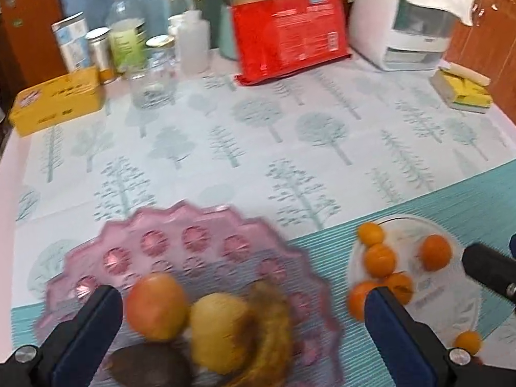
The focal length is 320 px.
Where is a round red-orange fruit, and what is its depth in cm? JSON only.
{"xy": [158, 306], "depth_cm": 25.5}
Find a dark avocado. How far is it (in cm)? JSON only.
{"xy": [150, 373], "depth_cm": 23.1}
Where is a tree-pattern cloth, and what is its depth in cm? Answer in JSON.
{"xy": [292, 132], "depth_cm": 49.0}
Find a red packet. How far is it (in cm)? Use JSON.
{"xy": [289, 29], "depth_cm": 52.0}
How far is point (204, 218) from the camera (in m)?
0.316
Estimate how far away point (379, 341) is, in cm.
9.5
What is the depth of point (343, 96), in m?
0.561
